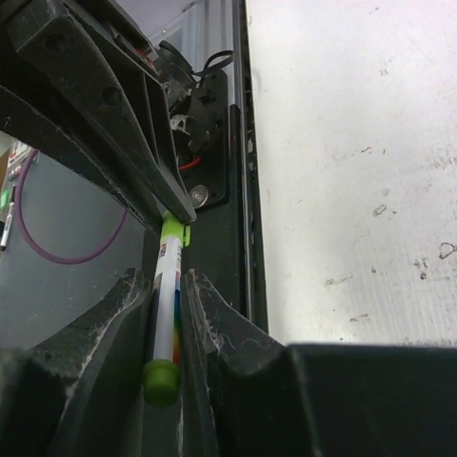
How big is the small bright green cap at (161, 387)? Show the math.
Real size ~ 1.1 cm
Edge pixels: (161, 359), (161, 407)
Size in the image = 407 - 359 = 48 px
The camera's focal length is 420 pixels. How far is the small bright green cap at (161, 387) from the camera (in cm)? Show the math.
Distance from the camera = focal length * real size / size in the image = 420 * 1.1 / 48 = 9.6 cm
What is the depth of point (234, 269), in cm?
40.7
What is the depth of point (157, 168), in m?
0.20
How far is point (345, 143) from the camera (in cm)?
38.4
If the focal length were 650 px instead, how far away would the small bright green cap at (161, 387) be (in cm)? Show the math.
Distance from the camera = focal length * real size / size in the image = 650 * 1.1 / 48 = 14.9 cm
